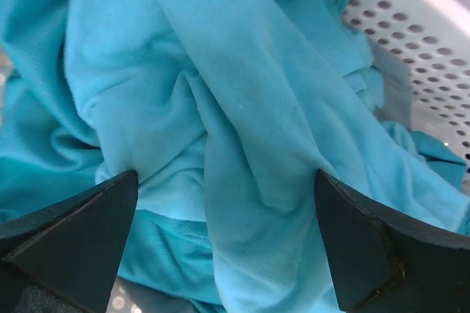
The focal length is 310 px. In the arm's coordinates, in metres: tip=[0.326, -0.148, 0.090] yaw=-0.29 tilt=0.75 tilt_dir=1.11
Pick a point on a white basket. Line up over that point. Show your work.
White basket: pixel (434, 48)
Where the gripper would land: (224, 179)
Error right in the picture ≈ 0.128 m
Error up in the picture ≈ 0.068 m
Picture right, in the arm's axes = (cos(yaw), sin(yaw)) = (cos(-0.29), sin(-0.29)) = (0.958, -0.286)
Picture up, in the arm's axes = (-sin(yaw), cos(yaw)) = (0.286, 0.958)
Move = error right × picture right + error up × picture up = 0.128 × (0.958, -0.286) + 0.068 × (0.286, 0.958) = (0.142, 0.029) m
Goal = tip + move = (0.326, -0.148) + (0.142, 0.029) = (0.468, -0.119) m
Length of the move = √(0.142² + 0.029²) = 0.145 m
Already lined up (within 0.02 m)? 0.145 ≥ 0.02, so no
